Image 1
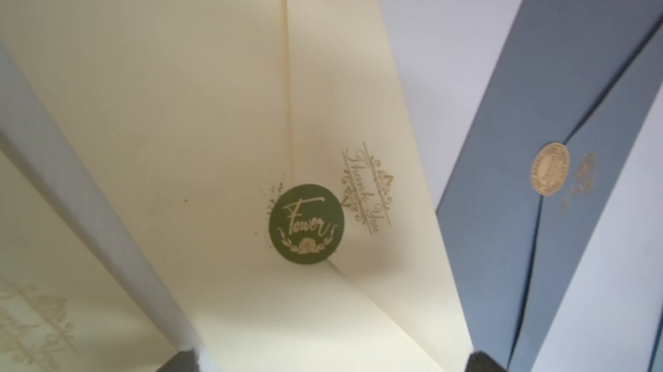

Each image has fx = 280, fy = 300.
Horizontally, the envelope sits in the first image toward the left.
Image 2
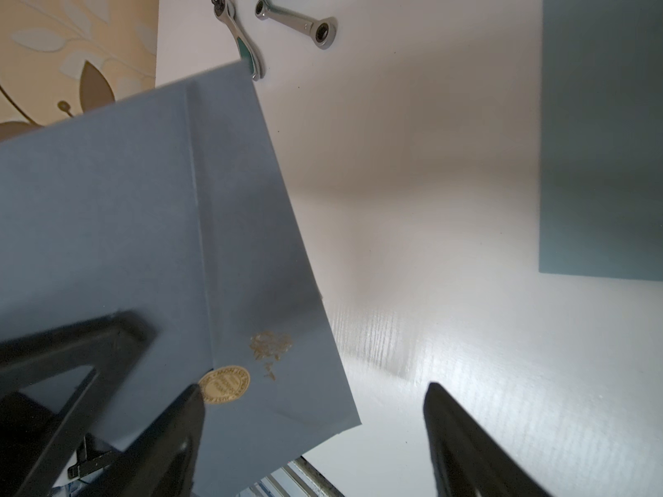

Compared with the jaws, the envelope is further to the left in the image.
